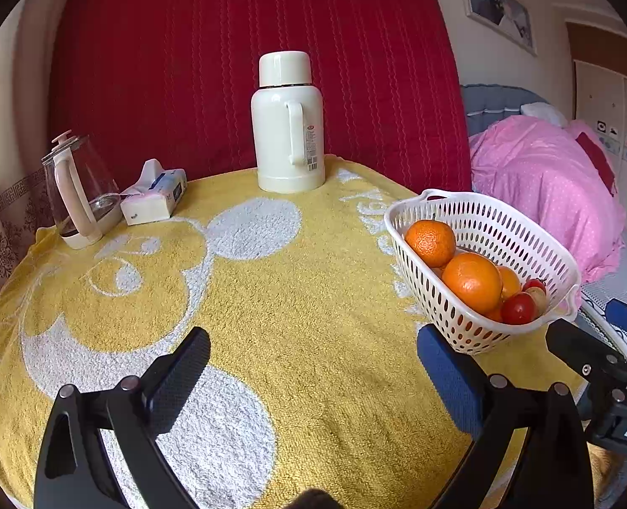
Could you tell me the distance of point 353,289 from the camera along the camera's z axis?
239 millimetres

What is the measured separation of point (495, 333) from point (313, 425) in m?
0.125

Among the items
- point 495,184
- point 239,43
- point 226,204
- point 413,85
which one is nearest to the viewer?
point 226,204

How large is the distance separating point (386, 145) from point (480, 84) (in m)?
1.013

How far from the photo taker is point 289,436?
132mm

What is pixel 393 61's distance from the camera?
0.767 meters

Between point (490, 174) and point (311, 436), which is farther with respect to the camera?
point (490, 174)

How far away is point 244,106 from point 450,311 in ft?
2.719

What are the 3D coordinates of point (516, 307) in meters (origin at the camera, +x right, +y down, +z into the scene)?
(0.133, 0.035, 0.129)

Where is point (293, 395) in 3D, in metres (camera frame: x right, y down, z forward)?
(-0.013, 0.096, 0.157)

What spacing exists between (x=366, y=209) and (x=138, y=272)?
319 mm

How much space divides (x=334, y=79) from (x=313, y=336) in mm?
880

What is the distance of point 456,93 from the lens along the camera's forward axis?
33.90 inches

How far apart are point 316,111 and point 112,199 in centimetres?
39.9

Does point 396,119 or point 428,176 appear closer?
point 396,119

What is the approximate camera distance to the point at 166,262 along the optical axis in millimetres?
280

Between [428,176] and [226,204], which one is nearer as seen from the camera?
[226,204]

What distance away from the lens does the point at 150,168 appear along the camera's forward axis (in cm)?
40.5

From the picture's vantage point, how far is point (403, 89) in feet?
2.663

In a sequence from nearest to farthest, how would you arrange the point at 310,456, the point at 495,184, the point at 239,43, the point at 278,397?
the point at 310,456
the point at 278,397
the point at 239,43
the point at 495,184

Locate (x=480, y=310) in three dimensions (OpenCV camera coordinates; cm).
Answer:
(9.8, 3.3, 12.7)

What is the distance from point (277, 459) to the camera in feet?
0.392

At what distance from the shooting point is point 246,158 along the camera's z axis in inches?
30.54
